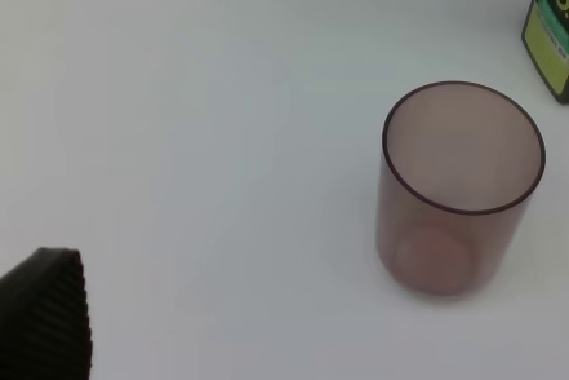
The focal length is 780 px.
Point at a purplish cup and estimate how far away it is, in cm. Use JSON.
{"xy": [460, 189], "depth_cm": 39.7}
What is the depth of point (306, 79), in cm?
47.0
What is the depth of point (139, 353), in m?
0.358
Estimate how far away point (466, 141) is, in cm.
37.4
